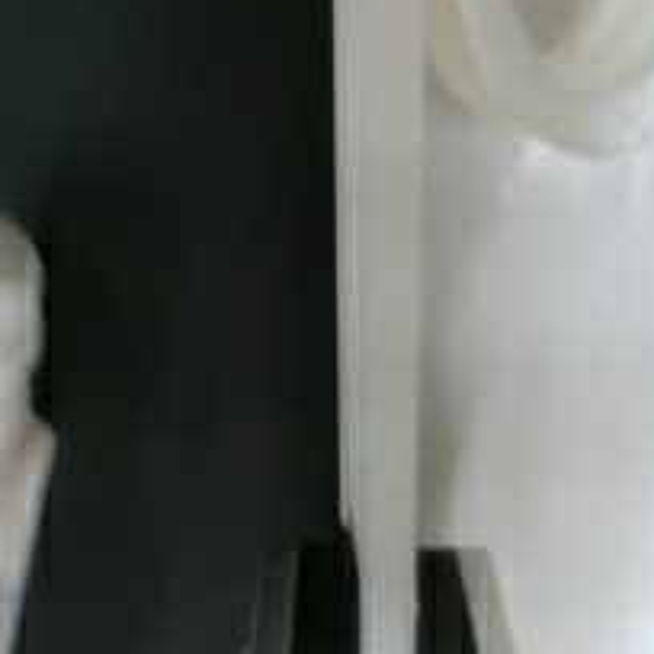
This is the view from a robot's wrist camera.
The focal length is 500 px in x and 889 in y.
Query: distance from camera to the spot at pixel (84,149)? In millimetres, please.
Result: I'd estimate 120 millimetres.
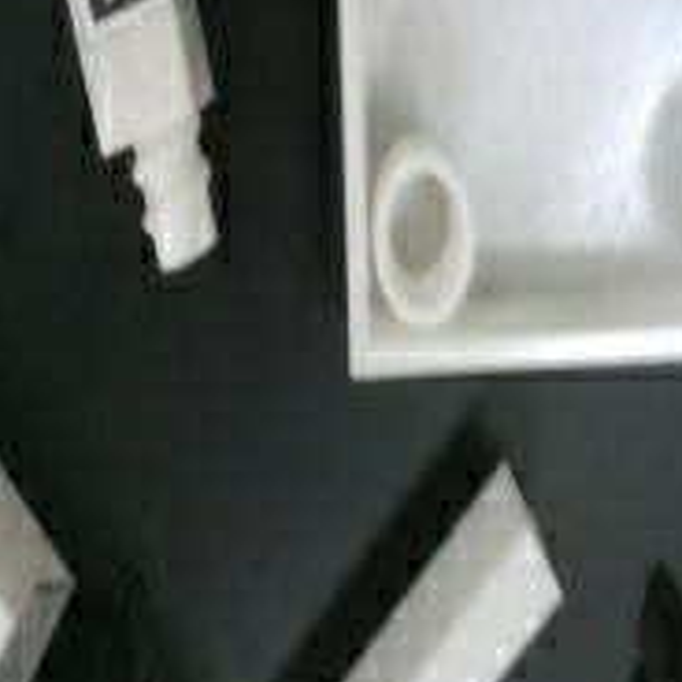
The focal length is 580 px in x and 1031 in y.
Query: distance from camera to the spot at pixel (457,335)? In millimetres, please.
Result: I'd estimate 199 millimetres.
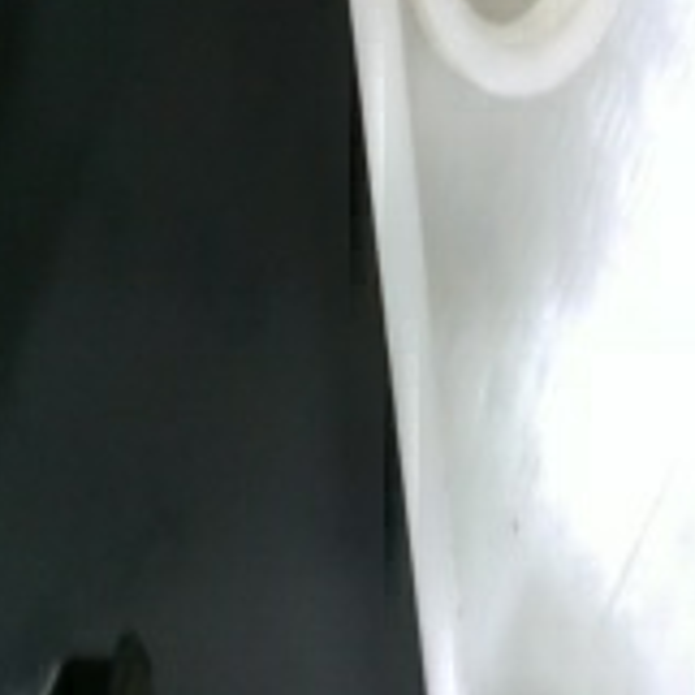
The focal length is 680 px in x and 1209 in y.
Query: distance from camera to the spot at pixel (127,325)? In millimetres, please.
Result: I'd estimate 132 millimetres.
